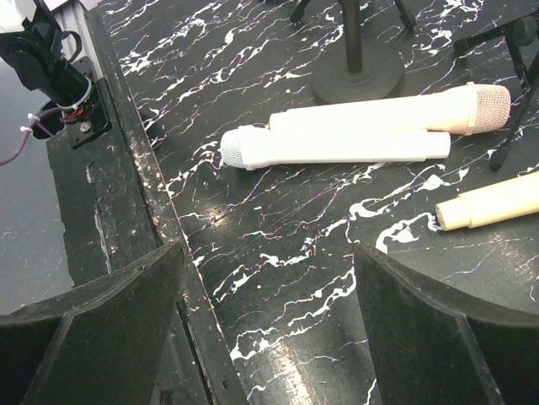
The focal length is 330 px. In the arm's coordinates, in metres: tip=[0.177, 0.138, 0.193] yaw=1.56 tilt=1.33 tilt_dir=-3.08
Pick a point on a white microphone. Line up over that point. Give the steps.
White microphone: pixel (249, 148)
Going straight down, the gripper lands at: (320, 311)
Gap right in the picture ≈ -0.059 m
Gap up in the picture ≈ 0.161 m
Picture right, in the arm's axes = (cos(yaw), sin(yaw)) = (cos(1.56), sin(1.56)) = (0.011, 1.000)
Picture up, in the arm's axes = (-sin(yaw), cos(yaw)) = (-1.000, 0.011)
Move = gap right * picture right + gap up * picture up = -0.059 * (0.011, 1.000) + 0.161 * (-1.000, 0.011) = (-0.162, -0.057) m
New position = tip + move = (0.177, 0.138) + (-0.162, -0.057) = (0.015, 0.081) m
Length of the move = sqrt((-0.162)^2 + (-0.057)^2) = 0.172 m
Lined up before moving (within 0.02 m)? 0.172 >= 0.02, so no
